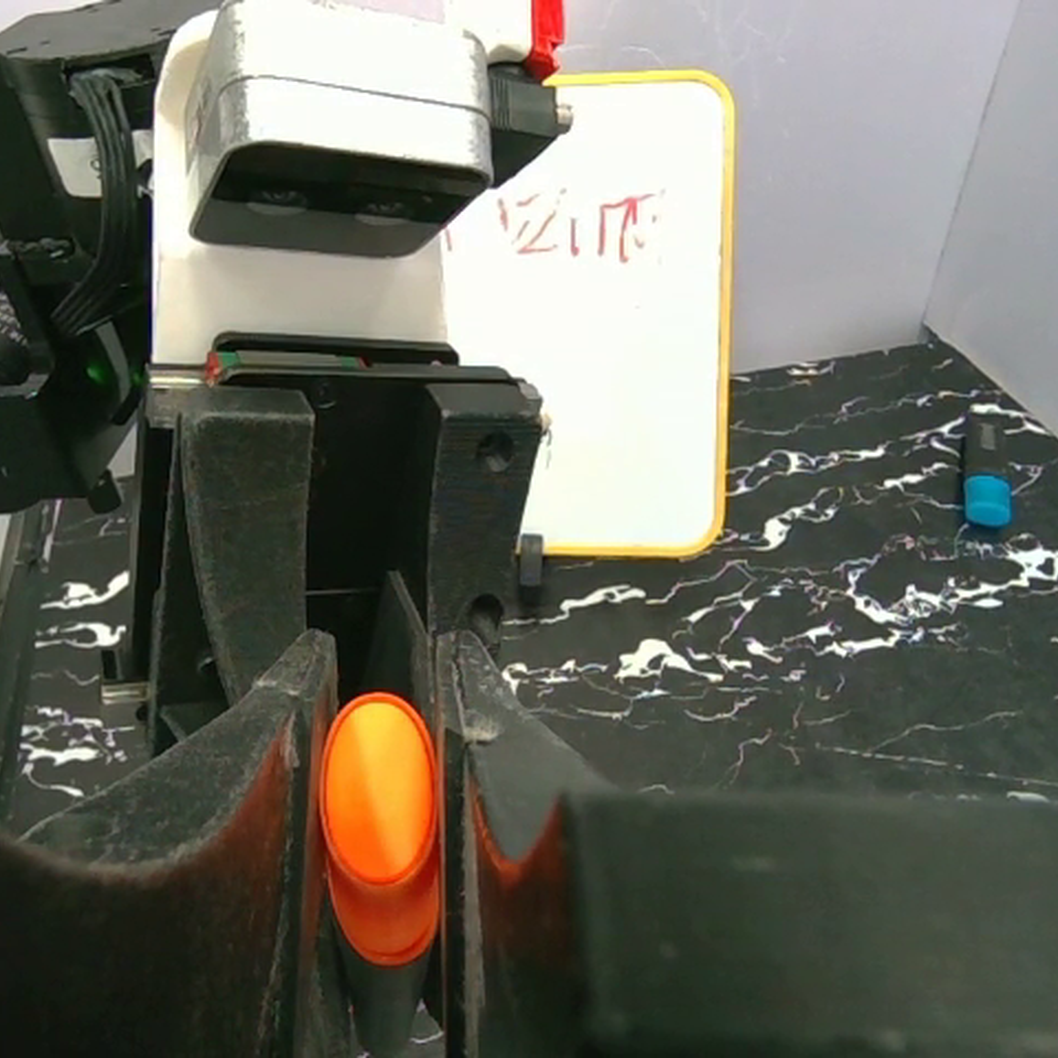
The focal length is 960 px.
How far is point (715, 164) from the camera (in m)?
0.54
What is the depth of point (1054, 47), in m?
0.63
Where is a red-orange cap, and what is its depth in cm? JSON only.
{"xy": [380, 799], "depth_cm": 11.8}
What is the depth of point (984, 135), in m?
0.70
